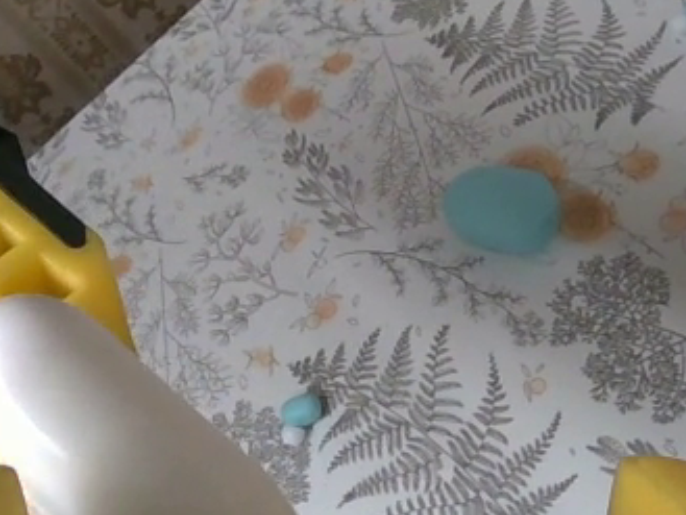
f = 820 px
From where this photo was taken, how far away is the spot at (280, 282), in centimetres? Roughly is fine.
Somewhere near 48 cm.

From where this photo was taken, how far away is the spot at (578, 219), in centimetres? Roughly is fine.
Somewhere near 42 cm.

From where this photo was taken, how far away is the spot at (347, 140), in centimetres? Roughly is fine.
Somewhere near 51 cm.

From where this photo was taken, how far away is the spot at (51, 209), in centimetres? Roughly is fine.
Somewhere near 15 cm.

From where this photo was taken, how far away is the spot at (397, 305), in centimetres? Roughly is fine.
Somewhere near 44 cm.

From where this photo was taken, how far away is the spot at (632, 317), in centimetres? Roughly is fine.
Somewhere near 38 cm.

